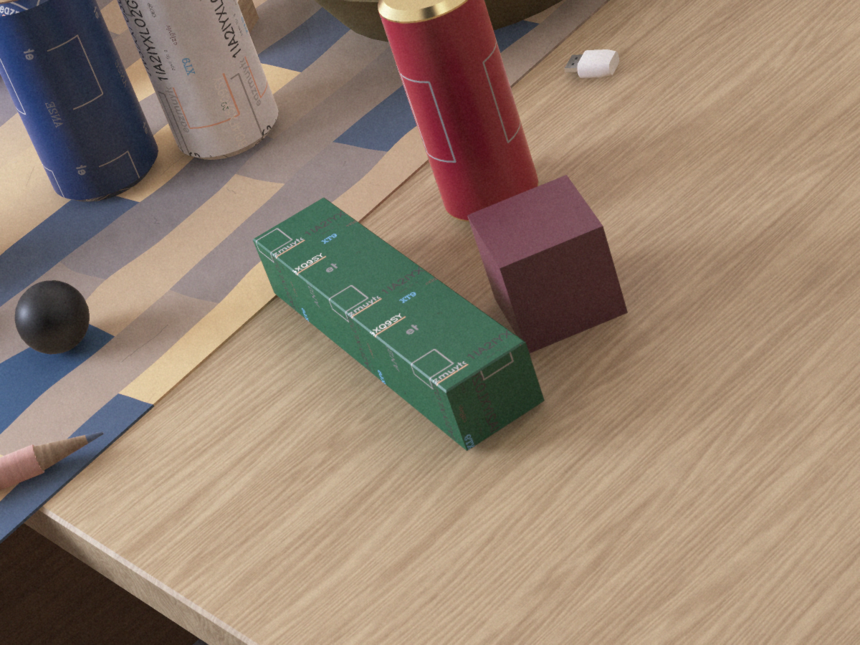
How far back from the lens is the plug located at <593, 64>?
approximately 48.7 inches
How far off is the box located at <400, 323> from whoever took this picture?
approximately 40.8 inches
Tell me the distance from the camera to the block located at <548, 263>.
approximately 40.6 inches
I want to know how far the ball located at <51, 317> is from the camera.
approximately 45.0 inches
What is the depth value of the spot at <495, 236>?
approximately 41.2 inches
